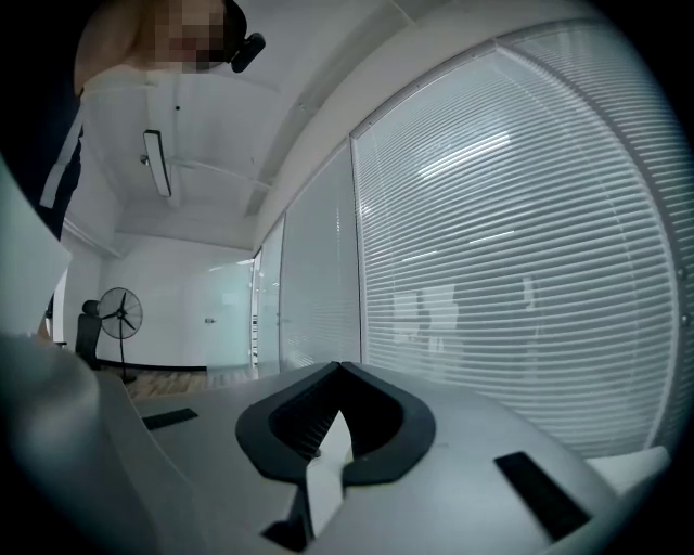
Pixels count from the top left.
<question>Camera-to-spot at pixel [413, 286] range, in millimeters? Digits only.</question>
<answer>525</answer>
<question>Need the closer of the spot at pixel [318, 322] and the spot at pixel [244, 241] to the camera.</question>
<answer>spot at pixel [318, 322]</answer>
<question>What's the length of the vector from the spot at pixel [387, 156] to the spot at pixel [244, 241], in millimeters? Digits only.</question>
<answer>2974</answer>
